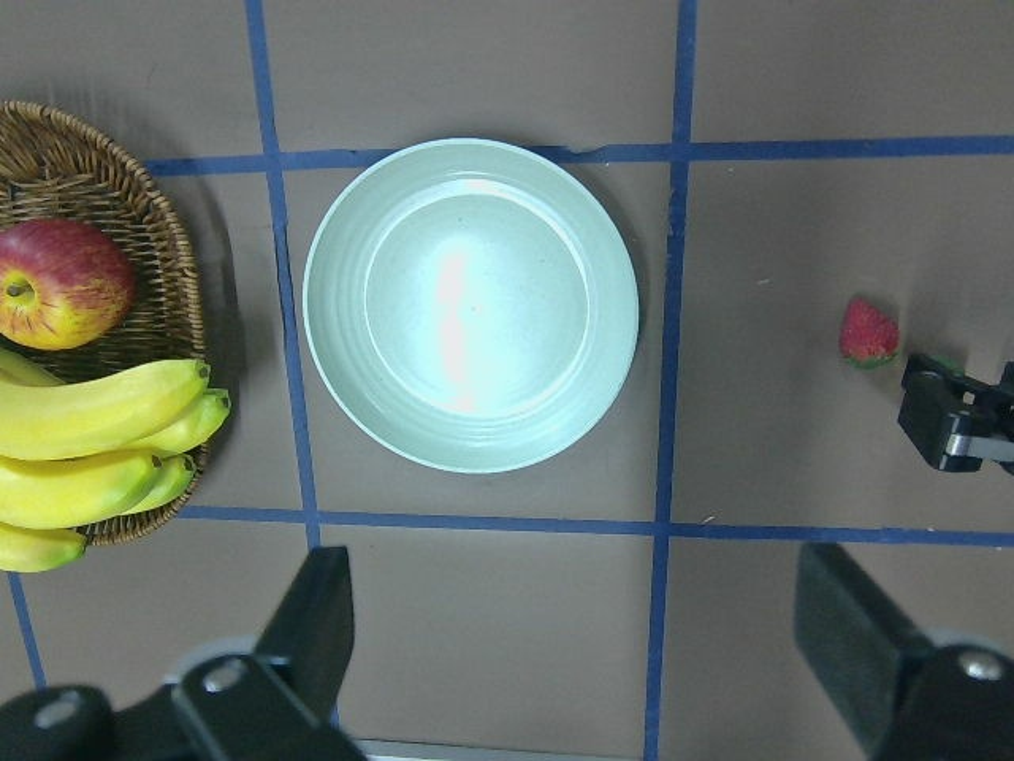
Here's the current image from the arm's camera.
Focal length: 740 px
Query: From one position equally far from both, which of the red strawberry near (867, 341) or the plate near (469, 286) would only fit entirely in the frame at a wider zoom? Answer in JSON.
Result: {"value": "the plate"}
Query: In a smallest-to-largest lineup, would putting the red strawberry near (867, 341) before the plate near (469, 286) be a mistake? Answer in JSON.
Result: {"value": "no"}
